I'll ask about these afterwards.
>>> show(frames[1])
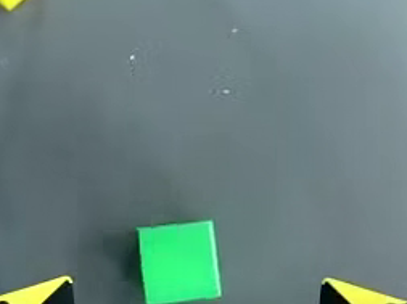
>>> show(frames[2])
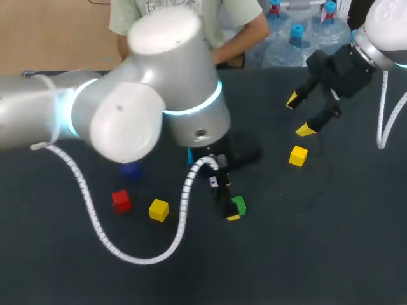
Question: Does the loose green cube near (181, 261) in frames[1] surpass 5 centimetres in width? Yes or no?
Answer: No

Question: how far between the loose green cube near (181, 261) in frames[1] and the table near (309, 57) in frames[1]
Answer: 14.0 centimetres

